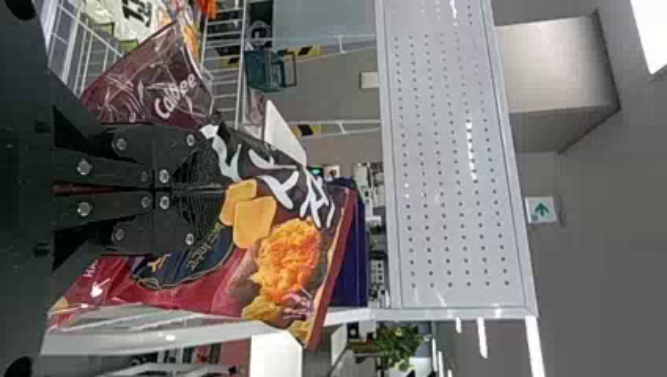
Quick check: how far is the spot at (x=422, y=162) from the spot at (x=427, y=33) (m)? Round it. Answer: Around 0.23 meters, point to point.
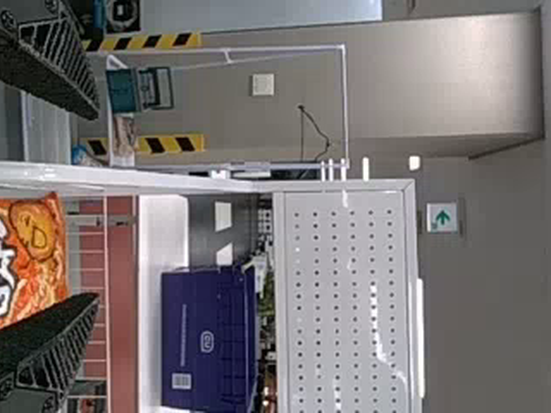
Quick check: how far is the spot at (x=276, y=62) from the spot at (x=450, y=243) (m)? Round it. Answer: Around 2.06 meters, point to point.
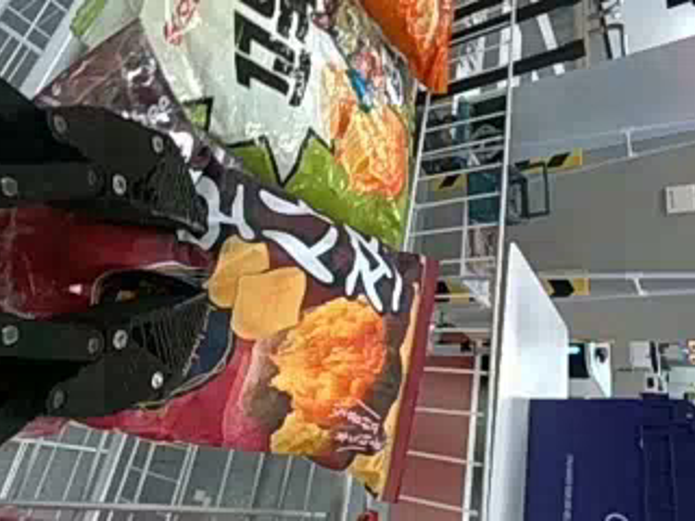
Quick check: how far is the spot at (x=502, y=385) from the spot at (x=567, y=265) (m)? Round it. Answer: Around 1.22 meters, point to point.
